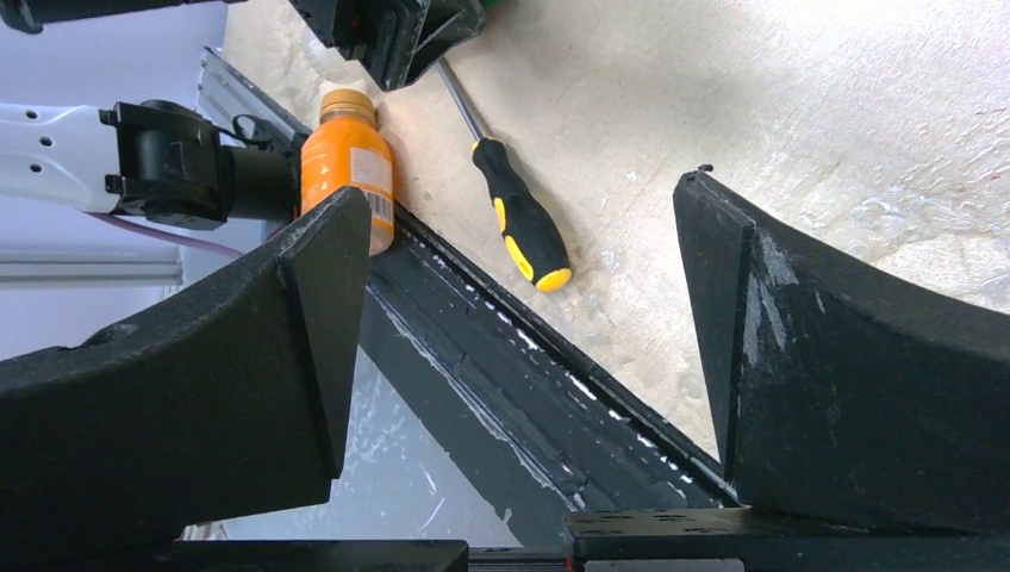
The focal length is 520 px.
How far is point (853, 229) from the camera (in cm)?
20.4
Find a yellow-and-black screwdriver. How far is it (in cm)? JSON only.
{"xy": [518, 215], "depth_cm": 27.3}
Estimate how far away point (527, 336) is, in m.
0.306
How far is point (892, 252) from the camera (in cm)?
19.5
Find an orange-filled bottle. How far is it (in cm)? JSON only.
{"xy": [345, 161], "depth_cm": 35.2}
